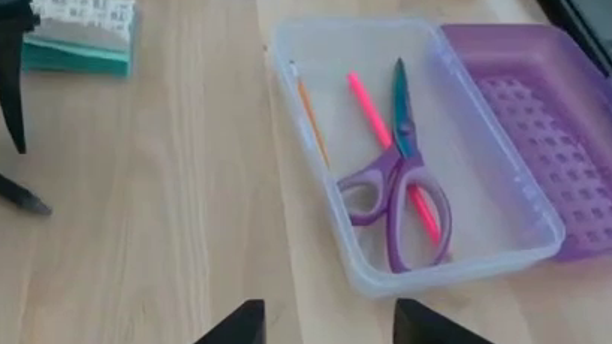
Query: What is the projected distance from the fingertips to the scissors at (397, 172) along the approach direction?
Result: Measured along the approach axis, the fingertips are short of the scissors at (397, 172) by 0.209 m.
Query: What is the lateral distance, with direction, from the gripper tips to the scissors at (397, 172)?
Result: To line the gripper up with the scissors at (397, 172), it needs to move 0.062 m right.
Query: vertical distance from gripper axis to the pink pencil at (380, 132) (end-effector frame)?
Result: The up/down offset of the pink pencil at (380, 132) from the tool axis, in the tool frame, is 0.003 m up.
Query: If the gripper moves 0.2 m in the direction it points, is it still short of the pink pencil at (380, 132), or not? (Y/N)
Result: Y.
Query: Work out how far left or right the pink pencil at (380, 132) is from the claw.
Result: The side offset from the fingertips to the pink pencil at (380, 132) works out to 0.058 m right.
